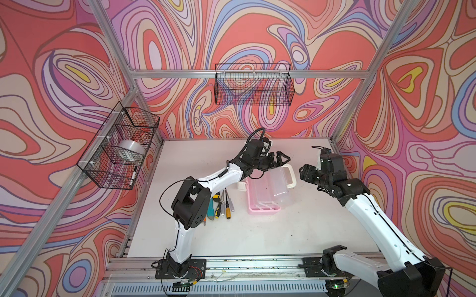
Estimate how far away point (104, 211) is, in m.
0.762
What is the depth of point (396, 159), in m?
0.777
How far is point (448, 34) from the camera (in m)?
0.584
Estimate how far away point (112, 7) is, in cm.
72.6
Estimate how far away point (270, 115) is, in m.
1.154
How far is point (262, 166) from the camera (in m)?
0.768
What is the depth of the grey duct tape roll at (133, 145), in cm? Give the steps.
Physical span ~ 11.0 cm
Edge pixels: (120, 141), (146, 149)
Span in pixels = sqrt((146 - 120)**2 + (149 - 141)**2) = 27 px
Focal length ~ 180 px
Distance from the camera = focal length * physical span / span in pixels = 180 * 11.0 / 27 = 73.3 cm
